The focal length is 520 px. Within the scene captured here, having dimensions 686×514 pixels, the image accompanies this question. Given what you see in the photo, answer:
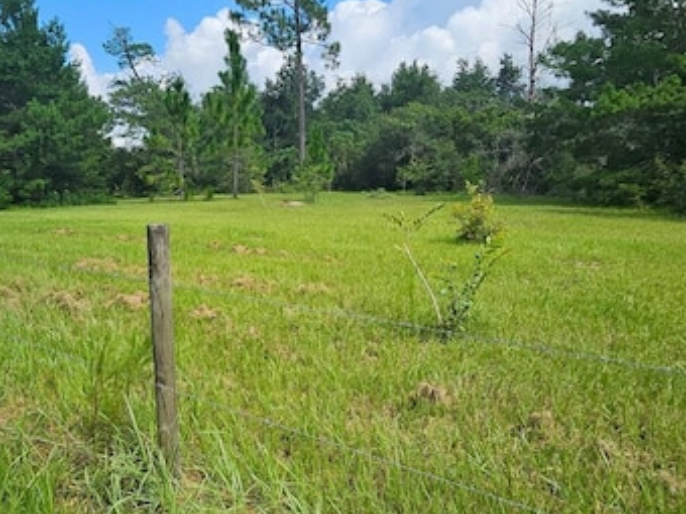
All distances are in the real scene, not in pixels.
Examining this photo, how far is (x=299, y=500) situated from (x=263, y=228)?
34.4 ft

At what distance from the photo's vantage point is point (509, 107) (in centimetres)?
3615

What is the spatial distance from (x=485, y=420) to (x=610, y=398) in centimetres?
81

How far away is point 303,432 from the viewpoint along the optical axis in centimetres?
235

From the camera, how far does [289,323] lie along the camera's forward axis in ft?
13.8

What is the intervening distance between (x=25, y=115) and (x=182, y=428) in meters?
31.6

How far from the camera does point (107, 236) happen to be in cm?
1033

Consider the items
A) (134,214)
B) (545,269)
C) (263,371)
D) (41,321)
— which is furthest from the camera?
(134,214)

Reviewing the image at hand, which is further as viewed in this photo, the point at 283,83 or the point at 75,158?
the point at 283,83

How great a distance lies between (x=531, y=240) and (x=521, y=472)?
831 cm

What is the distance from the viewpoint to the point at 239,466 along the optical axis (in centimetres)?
207

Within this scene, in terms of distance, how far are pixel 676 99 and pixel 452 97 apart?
3424 cm

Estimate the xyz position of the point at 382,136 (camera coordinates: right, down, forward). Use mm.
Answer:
(2489, -8706, 38411)

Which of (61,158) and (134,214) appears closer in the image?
(134,214)

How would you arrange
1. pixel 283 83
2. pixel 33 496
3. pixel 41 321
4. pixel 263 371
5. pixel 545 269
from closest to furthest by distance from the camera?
pixel 33 496, pixel 263 371, pixel 41 321, pixel 545 269, pixel 283 83

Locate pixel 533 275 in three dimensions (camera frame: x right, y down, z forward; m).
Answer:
(2.20, 0.22, 6.54)

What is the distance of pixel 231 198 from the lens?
30.4 m

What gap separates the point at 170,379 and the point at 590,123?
77.0 ft

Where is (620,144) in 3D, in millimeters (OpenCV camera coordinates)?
(10354, -4298, 21510)

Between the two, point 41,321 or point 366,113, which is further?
point 366,113

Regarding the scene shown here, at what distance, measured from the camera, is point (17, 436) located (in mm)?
2213

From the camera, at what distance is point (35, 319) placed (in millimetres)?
3963

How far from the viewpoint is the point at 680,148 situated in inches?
791
